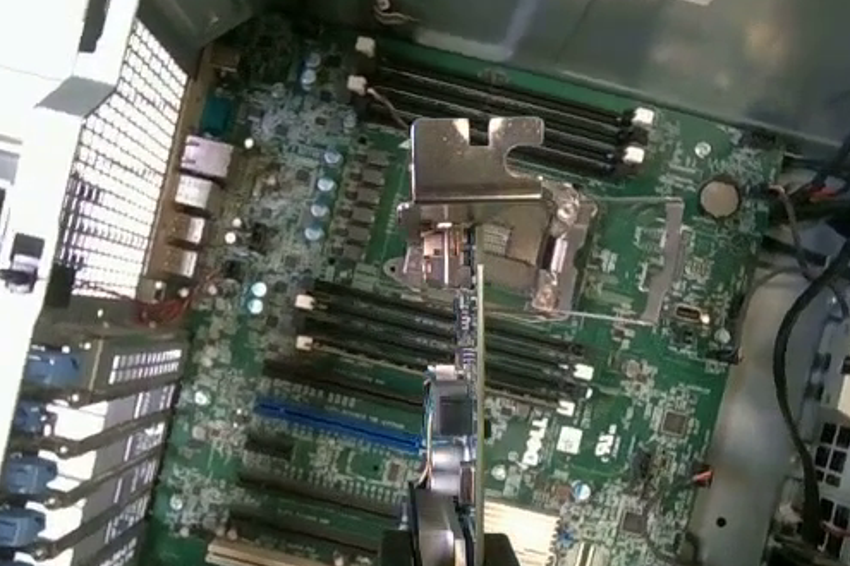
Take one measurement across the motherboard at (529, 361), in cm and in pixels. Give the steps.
Physical size ~ 28.8 cm
Opposite edges: (191, 300), (721, 397)
Size in the image = sqrt((721 - 191)**2 + (397 - 300)**2) = 539 px
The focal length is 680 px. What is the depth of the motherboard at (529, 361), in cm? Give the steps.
Distance from the camera = focal length * physical size / size in the image = 680 * 28.8 / 539 = 36.3 cm
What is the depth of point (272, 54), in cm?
36.0
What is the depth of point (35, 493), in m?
0.246
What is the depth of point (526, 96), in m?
0.353
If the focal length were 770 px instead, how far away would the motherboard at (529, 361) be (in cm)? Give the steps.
Distance from the camera = focal length * physical size / size in the image = 770 * 28.8 / 539 = 41.1 cm
